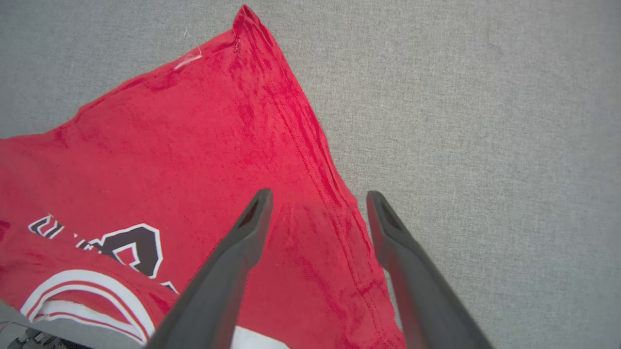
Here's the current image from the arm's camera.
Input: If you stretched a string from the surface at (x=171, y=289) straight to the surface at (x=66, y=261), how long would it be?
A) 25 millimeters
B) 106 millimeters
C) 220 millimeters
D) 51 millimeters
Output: B)
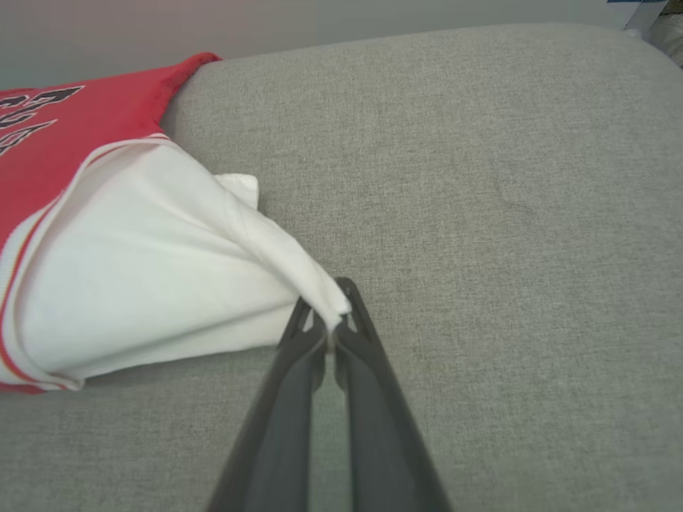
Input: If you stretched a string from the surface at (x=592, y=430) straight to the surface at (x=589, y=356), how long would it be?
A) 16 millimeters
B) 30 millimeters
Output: B)
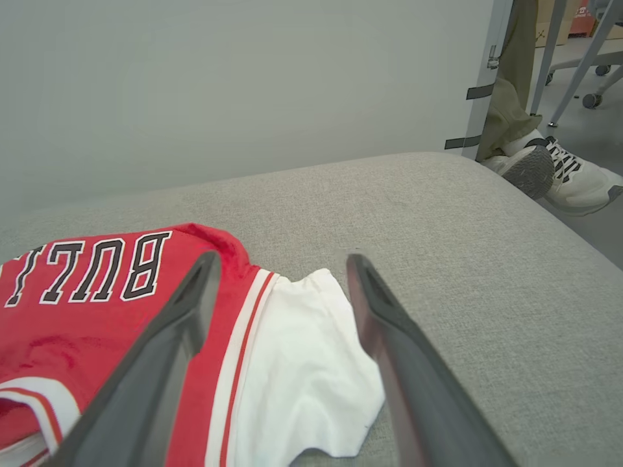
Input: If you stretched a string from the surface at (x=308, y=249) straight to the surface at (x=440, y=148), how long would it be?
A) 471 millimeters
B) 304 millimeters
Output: A)
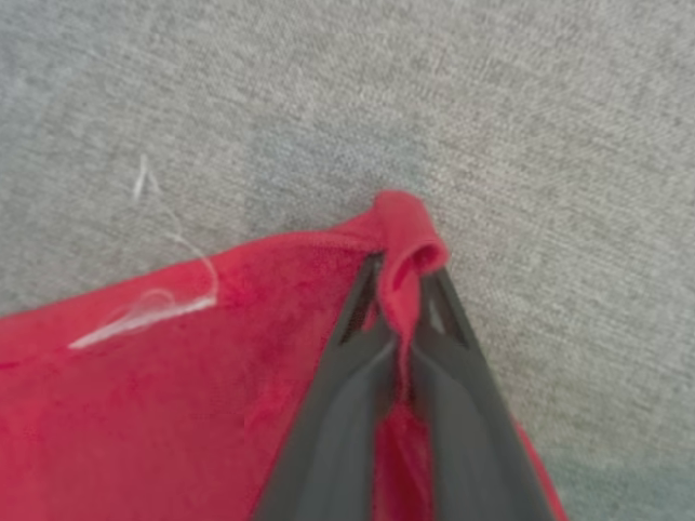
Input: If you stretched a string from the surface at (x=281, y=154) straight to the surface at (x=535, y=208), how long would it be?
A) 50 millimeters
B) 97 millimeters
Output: A)
